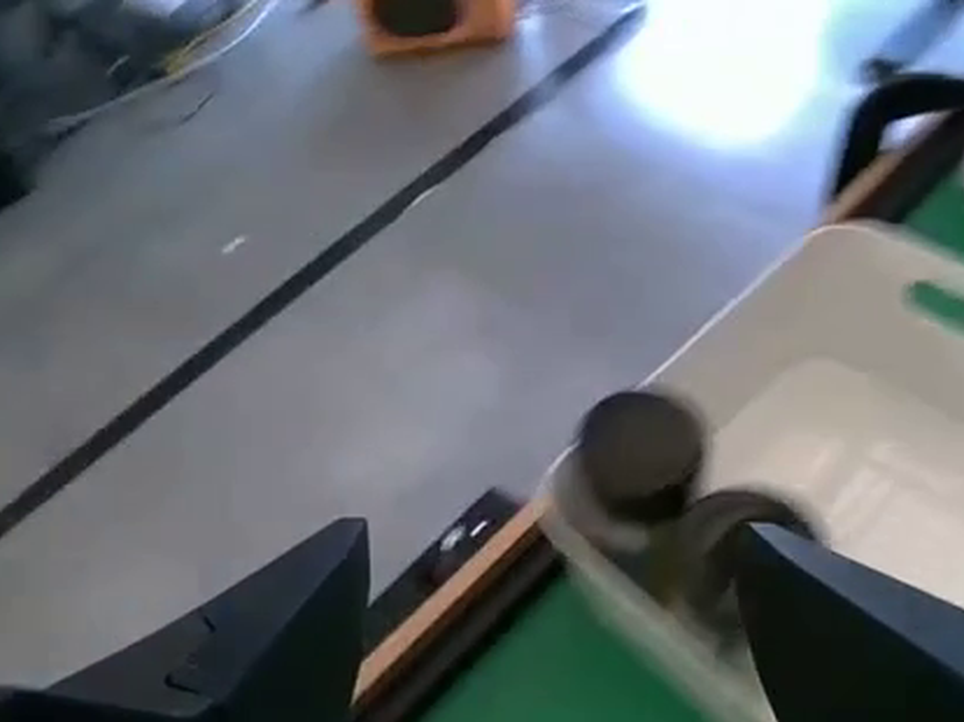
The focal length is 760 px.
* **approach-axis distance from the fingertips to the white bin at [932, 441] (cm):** 22.3
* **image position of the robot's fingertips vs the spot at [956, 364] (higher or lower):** lower
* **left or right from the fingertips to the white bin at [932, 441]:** right
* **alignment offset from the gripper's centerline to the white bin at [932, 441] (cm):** right by 20.2 / down by 6.7
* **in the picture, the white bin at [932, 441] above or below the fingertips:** above
